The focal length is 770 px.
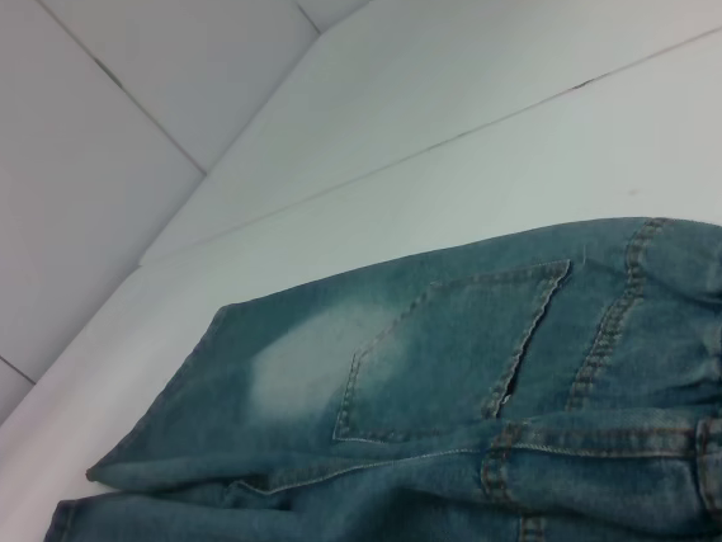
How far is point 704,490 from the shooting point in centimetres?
25.9

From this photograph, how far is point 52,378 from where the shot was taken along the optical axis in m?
0.936

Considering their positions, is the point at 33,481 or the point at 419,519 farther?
the point at 33,481

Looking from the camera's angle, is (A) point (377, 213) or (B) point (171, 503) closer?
(B) point (171, 503)

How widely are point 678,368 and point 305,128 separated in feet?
2.469

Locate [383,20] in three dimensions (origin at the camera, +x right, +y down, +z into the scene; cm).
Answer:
(3.4, -36.8, 113.3)

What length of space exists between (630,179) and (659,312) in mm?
120

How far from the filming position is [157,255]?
1.032 metres

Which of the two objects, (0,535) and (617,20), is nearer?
(617,20)

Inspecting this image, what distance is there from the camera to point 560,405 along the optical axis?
33.2cm

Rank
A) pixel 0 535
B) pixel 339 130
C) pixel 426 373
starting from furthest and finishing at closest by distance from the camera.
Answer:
pixel 339 130 → pixel 0 535 → pixel 426 373

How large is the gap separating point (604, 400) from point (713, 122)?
189 millimetres

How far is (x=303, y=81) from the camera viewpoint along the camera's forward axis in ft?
3.910

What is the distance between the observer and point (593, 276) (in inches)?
15.00

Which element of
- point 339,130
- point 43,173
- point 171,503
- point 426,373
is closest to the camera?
point 426,373

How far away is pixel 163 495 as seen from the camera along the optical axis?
1.713ft

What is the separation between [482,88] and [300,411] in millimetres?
352

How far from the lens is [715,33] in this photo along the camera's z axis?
1.586 ft

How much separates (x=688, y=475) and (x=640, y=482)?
17 mm

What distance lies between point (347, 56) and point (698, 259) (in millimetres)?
864

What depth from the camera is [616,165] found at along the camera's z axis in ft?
1.475

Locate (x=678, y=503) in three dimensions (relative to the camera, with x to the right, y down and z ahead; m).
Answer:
(0.107, 0.079, 0.261)

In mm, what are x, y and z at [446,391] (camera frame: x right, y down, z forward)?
(44, 62, 395)
